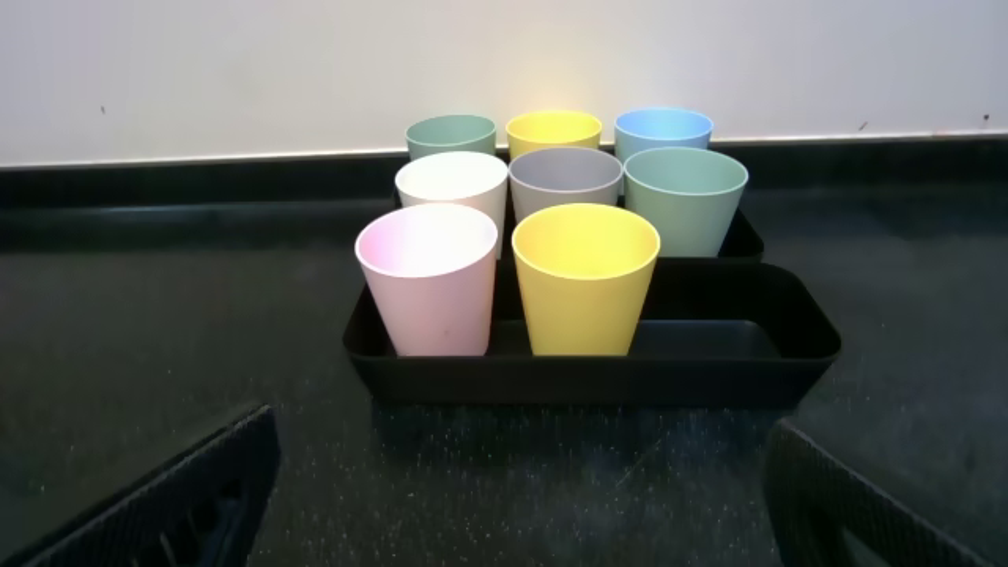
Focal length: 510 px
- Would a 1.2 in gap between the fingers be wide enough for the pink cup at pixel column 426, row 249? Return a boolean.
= false
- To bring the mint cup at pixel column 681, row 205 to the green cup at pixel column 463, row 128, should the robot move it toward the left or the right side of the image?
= left
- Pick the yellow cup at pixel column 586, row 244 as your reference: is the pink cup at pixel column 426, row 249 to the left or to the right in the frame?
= left
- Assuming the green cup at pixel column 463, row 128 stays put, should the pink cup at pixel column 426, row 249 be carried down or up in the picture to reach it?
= up
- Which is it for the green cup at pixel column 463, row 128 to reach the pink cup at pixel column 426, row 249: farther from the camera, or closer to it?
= closer
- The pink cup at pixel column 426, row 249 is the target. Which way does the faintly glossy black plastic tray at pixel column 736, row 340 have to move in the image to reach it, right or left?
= left
